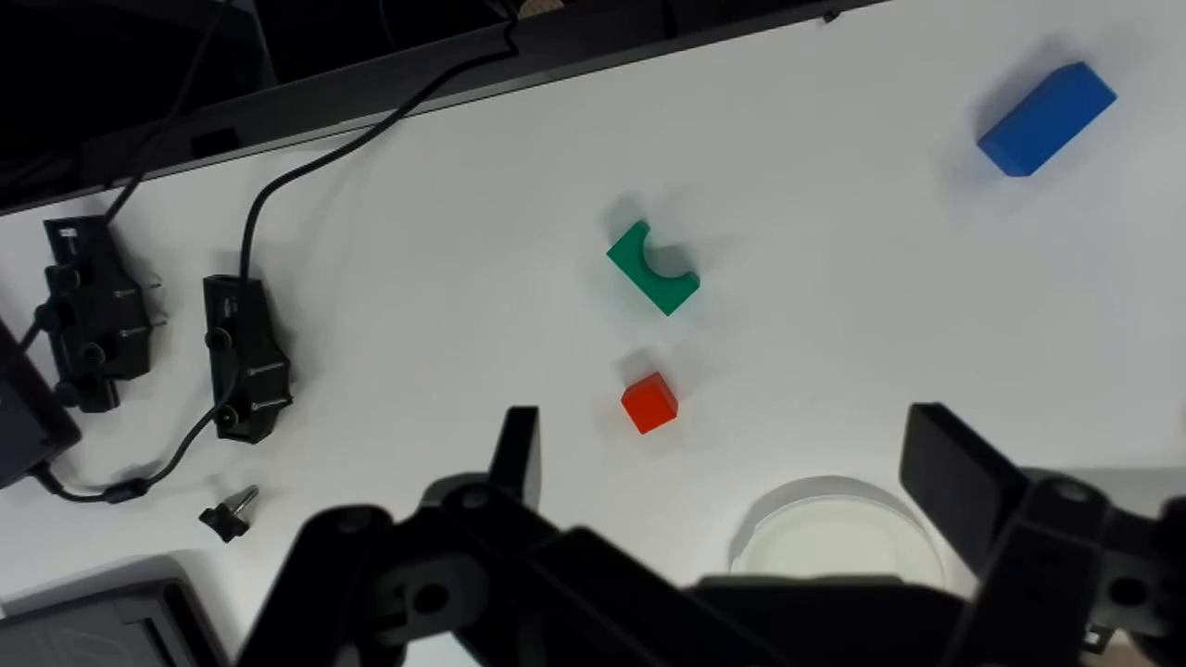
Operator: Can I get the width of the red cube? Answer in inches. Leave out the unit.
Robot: 1.4
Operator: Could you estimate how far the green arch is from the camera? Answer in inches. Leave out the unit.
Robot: 17.9
